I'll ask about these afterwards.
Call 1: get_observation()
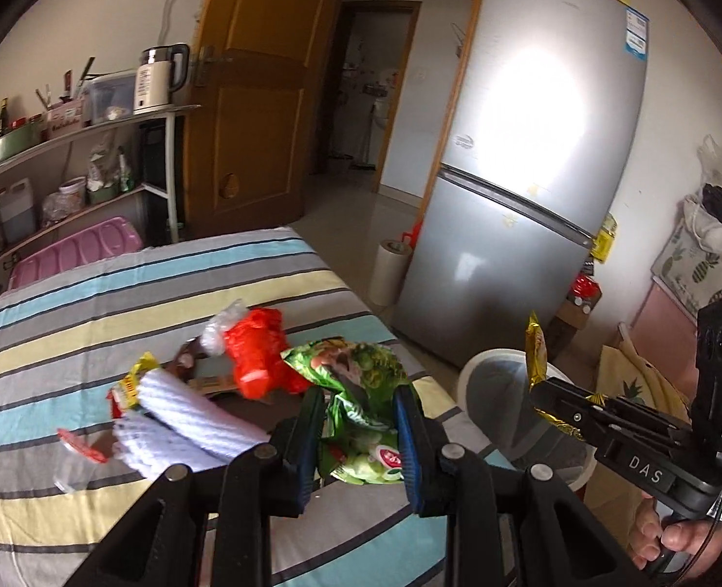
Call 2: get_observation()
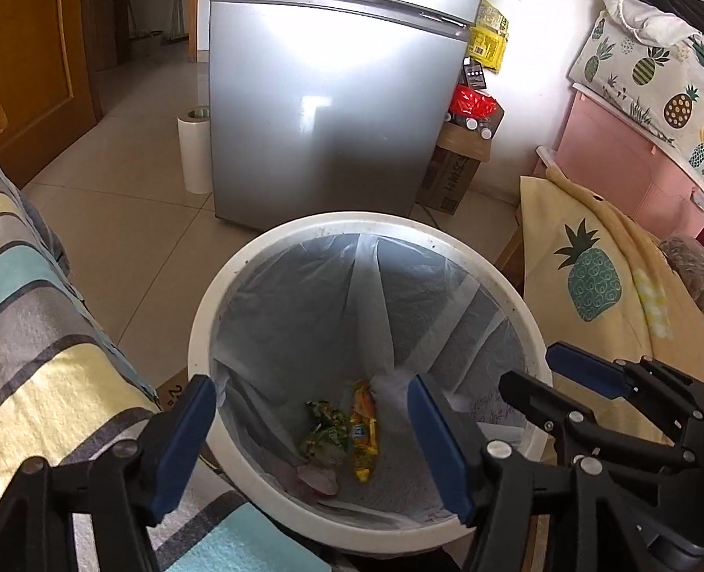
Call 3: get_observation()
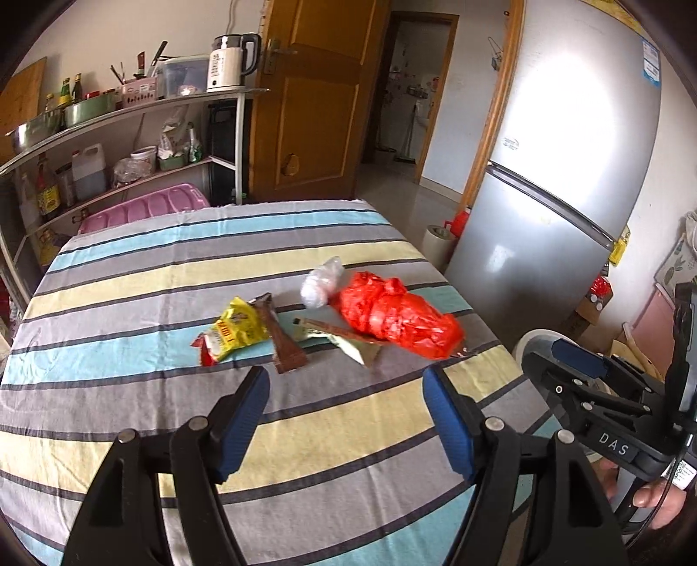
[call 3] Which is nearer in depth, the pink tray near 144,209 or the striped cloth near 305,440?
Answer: The striped cloth.
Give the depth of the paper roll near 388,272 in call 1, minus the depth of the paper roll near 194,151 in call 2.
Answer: 12.2in.
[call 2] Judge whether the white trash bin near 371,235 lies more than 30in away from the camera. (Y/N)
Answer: N.
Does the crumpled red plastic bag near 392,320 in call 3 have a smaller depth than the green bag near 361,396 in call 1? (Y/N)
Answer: N.
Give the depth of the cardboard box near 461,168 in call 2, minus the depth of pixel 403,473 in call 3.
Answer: 33.4in.
